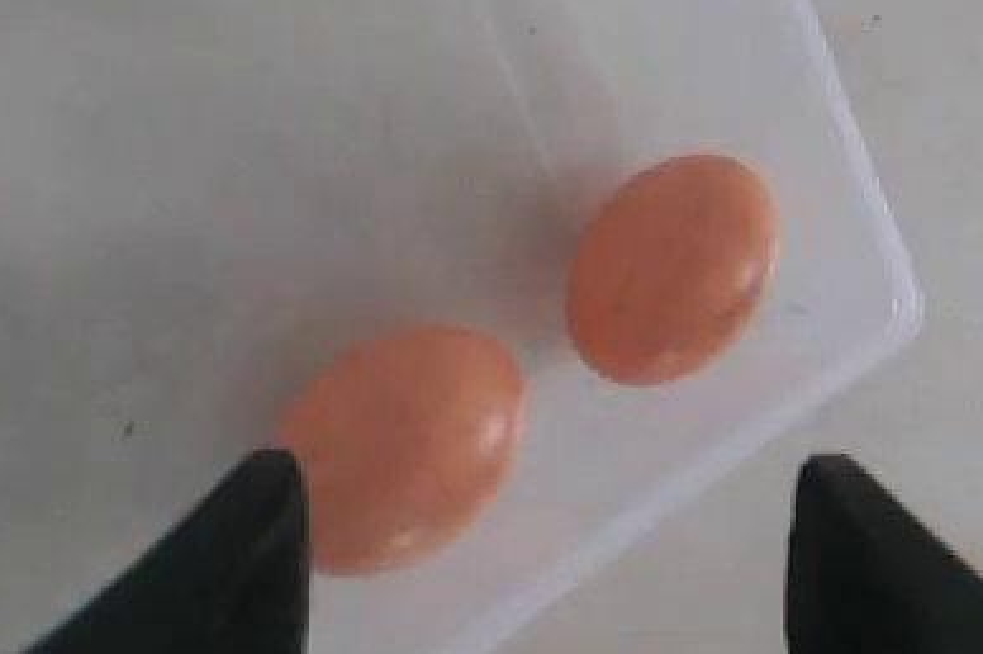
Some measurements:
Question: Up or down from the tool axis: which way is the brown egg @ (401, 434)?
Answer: down

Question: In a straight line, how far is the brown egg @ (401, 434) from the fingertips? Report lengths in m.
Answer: 0.128 metres

